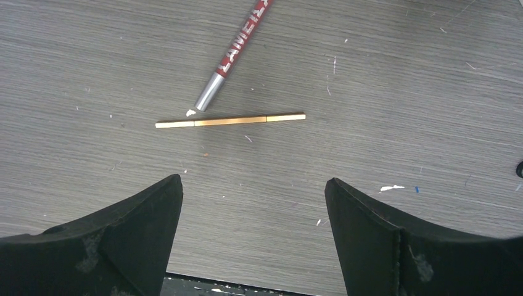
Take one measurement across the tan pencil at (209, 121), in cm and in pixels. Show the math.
Real size ~ 15.3 cm
Opposite edges: (155, 125), (305, 116)
Size in the image = sqrt((305 - 155)**2 + (125 - 116)**2) = 150 px
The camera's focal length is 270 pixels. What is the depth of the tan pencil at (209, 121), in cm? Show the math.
Distance from the camera = focal length * real size / size in the image = 270 * 15.3 / 150 = 27.5 cm
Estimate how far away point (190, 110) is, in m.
0.273
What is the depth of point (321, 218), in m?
0.301
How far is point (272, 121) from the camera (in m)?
0.277
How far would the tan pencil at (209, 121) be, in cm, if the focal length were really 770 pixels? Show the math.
Distance from the camera = focal length * real size / size in the image = 770 * 15.3 / 150 = 78.5 cm
